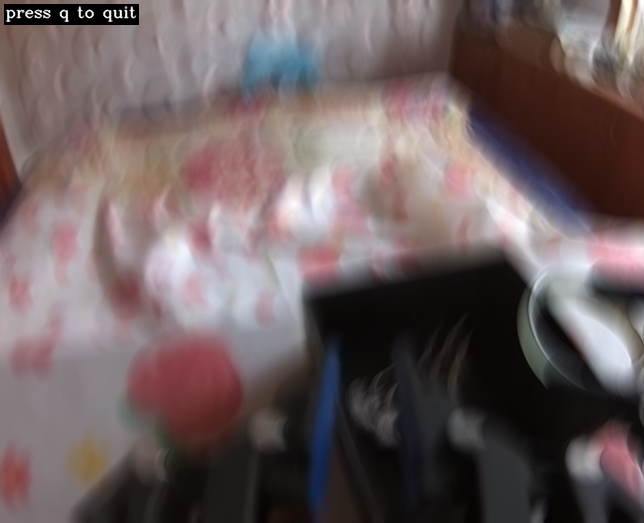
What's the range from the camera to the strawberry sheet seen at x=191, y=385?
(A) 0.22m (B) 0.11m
A
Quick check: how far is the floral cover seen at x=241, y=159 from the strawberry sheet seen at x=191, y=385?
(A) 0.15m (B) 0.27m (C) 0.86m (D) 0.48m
C
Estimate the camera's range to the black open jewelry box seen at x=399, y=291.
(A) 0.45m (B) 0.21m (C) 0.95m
B
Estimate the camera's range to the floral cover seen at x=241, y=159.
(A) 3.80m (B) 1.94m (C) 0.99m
C
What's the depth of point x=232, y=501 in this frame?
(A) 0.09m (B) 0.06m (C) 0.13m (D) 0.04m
B
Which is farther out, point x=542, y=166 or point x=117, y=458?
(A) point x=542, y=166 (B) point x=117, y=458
A
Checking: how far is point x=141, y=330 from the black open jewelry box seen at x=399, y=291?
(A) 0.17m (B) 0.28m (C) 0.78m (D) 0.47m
D
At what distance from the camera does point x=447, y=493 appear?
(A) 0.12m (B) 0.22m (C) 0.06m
C
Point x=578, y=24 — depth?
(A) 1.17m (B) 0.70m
A
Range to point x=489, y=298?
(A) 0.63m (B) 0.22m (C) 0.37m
B
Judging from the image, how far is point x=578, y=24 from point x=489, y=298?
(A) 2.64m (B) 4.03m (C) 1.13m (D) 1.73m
D
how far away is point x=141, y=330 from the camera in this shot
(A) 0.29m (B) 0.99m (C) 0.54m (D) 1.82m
C
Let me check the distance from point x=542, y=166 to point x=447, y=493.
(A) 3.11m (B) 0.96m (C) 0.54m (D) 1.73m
D
